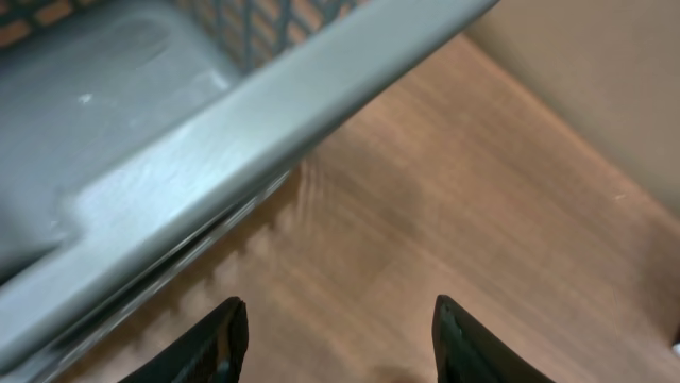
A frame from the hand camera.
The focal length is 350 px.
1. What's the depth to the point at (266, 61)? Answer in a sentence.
Measured from the camera, the point at (266, 61) is 278 mm away.
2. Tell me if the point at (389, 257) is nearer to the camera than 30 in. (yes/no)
yes
